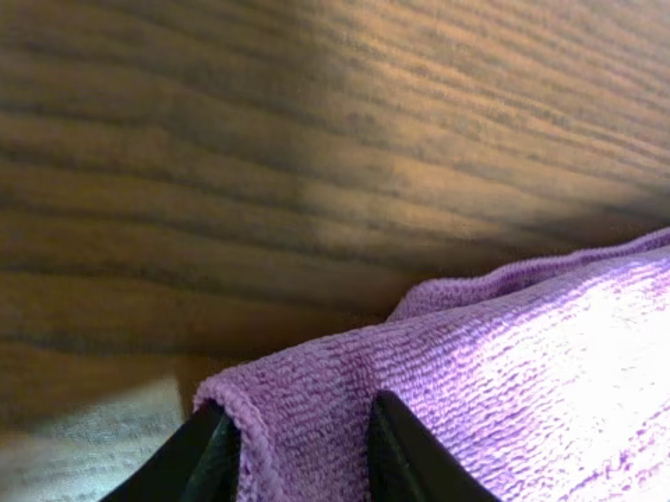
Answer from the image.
The depth of the spot at column 387, row 419 is 8 cm.
From where the picture was taken, the spot at column 136, row 331 is about 10 cm away.
The z-distance from the camera to the spot at column 49, row 294 is 9 cm.
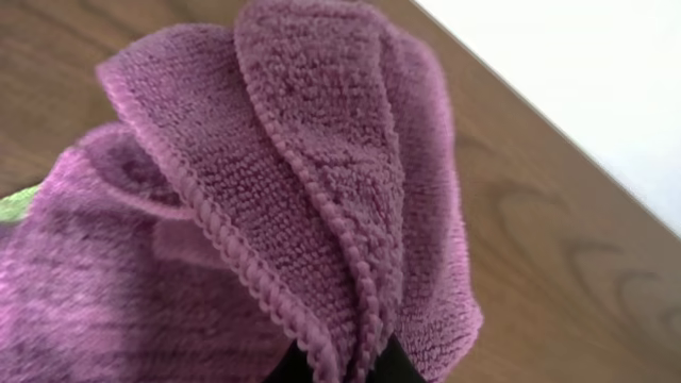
The depth of the spot at column 487, row 326 is 27 cm.
From where the picture was taken, the spot at column 494, row 233 is about 28 cm away.
The z-distance from the camera to the spot at column 296, row 318 is 7 cm.
